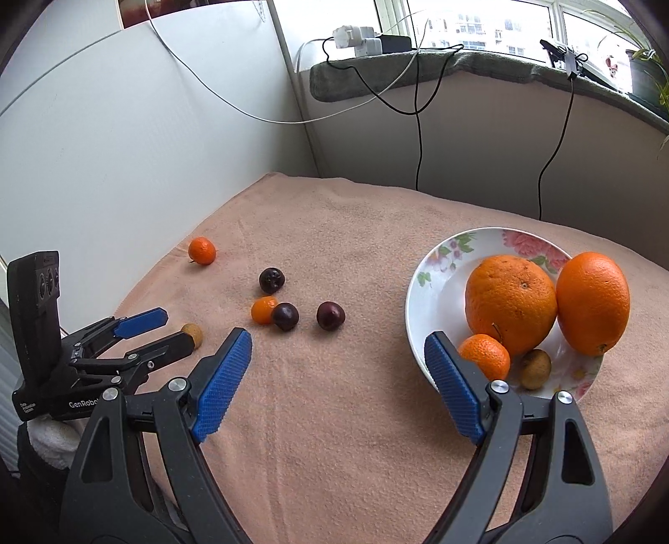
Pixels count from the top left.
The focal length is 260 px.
### How far away does the spot at pixel <373, 438> sit from the point where this was shot? A rough figure will do.
0.14m

### Pick the farther one: the spot at pixel <455, 322> or the spot at pixel <300, 461>.
The spot at pixel <455, 322>

### In terms of distance to the camera, which is greater: the spot at pixel <386, 324> or the spot at pixel <260, 111>?
The spot at pixel <260, 111>

### Depth estimate for the spot at pixel <329, 429>, please. A rough figure will do.
0.15m

### Depth reading at the spot at pixel <480, 302>? A rough figure will do.
0.15m

